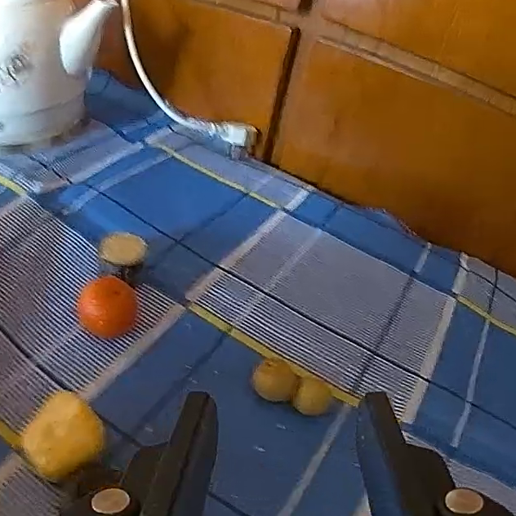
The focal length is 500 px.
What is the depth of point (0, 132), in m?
0.42
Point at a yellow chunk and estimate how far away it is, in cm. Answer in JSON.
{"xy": [62, 436], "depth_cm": 22.3}
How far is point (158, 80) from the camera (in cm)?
55.6
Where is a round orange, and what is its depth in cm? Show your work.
Pixel: (108, 304)
Opposite edges: (107, 275), (107, 337)
Apparent size = 337 - 275 = 62 px
Real size ~ 3.9 cm
Depth = focal length * real size / apparent size = 500 * 3.9 / 62 = 31.5 cm
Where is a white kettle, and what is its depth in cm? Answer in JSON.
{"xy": [21, 60], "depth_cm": 38.3}
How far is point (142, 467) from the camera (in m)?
0.09
